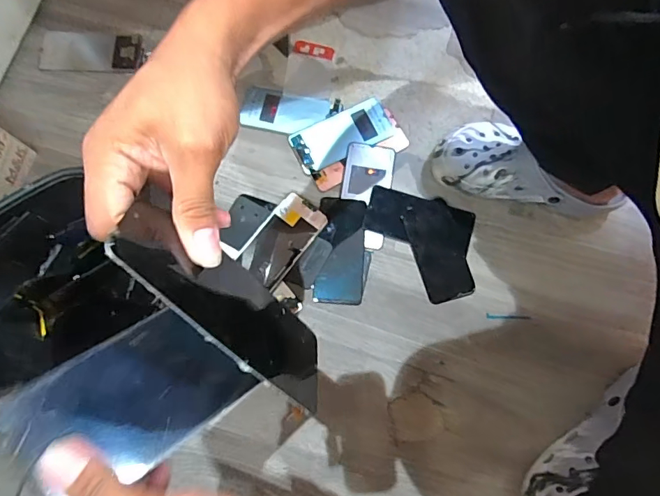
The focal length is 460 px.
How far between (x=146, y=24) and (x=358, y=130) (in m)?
0.399

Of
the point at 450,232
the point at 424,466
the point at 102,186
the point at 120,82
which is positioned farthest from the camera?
the point at 120,82

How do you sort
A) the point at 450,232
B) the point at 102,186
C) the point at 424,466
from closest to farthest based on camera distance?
the point at 102,186, the point at 424,466, the point at 450,232

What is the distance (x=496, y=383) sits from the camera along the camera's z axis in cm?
61.7

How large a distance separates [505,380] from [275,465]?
1.075 ft

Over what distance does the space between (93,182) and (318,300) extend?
0.442 metres

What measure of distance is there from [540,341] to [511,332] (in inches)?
1.57

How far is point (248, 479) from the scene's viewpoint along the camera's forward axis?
0.594m

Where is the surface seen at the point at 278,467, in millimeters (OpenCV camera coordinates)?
(-67, 288, 599)

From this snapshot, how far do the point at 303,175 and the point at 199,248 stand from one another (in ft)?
1.497

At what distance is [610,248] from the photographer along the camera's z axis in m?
0.659

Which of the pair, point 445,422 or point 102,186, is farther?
point 445,422

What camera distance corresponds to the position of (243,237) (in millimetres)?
658

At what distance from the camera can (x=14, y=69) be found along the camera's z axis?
2.409 feet

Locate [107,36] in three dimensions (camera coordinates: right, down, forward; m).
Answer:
(-0.373, -0.354, 0.766)

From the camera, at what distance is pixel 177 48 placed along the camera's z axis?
10.11 inches

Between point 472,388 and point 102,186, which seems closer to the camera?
point 102,186

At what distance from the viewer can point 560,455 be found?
569 mm

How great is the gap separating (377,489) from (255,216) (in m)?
0.403

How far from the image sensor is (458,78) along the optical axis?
731 mm

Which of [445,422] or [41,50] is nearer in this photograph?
[445,422]

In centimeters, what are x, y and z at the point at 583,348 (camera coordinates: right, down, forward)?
(34.9, 13.8, 62.8)

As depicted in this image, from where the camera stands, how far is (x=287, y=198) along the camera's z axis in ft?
2.204
